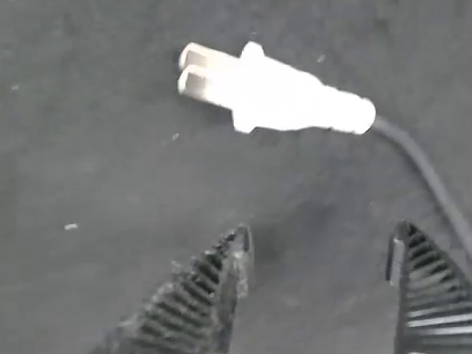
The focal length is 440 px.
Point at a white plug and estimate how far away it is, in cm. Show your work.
Pixel: (267, 94)
Opposite edges: (181, 54), (330, 128)
Apparent span = √((330 − 181)² + (128 − 54)²) = 166 px
Physical span ≈ 4.8 cm
Depth = focal length × physical span / apparent span = 440 × 4.8 / 166 = 12.7 cm
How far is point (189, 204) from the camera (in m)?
0.139
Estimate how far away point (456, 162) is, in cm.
14.7
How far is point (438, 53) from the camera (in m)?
0.126
